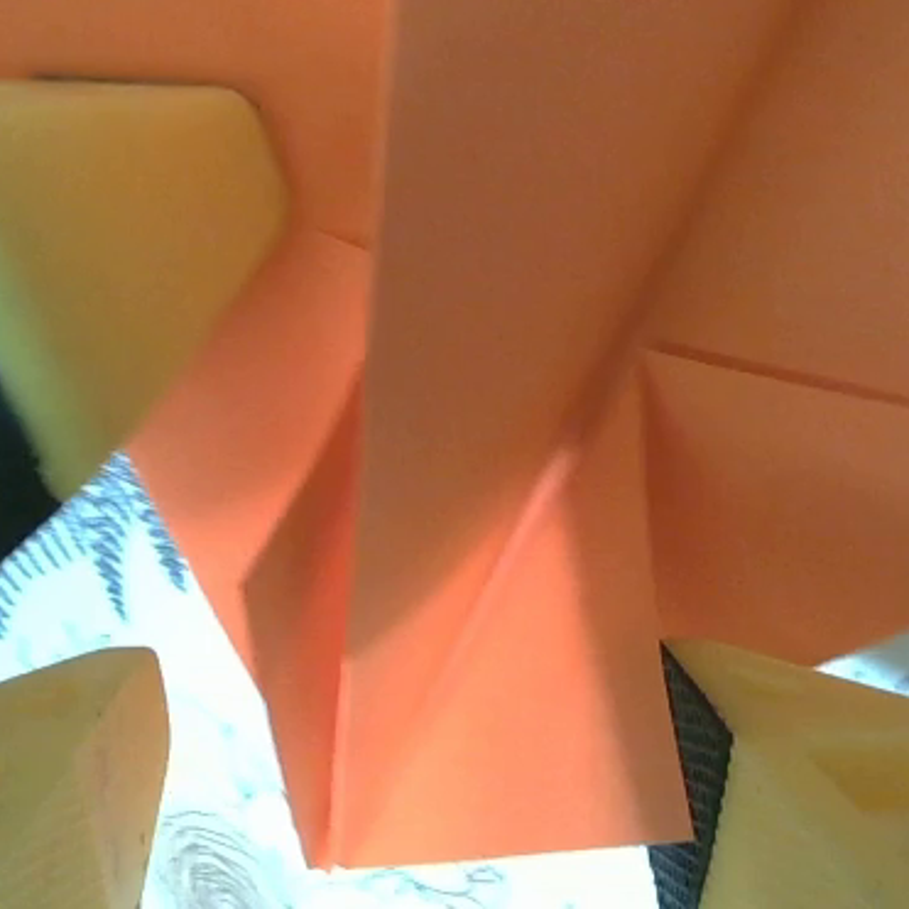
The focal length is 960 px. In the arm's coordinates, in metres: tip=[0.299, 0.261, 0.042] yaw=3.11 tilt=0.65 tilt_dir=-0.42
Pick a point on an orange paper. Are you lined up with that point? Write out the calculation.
Orange paper: at (709, 82)
Spot straight below the gripper: (471, 627)
Offset right in the picture ≈ 0.020 m
Offset up in the picture ≈ 0.057 m
Picture right, in the arm's axes = (cos(yaw), sin(yaw)) = (cos(3.11), sin(3.11)) = (-1.000, 0.032)
Picture up, in the arm's axes = (-sin(yaw), cos(yaw)) = (-0.032, -1.000)
Move = offset right · picture right + offset up · picture up = 0.020 · (-1.000, 0.032) + 0.057 · (-0.032, -1.000) = (-0.022, -0.056) m
Goal = tip + move = (0.299, 0.261) + (-0.022, -0.056) = (0.277, 0.205) m
Distance to move = √((-0.022)² + (-0.056)²) = 0.060 m
Lined up (within 0.02 m)? 0.060 ≥ 0.02, so no
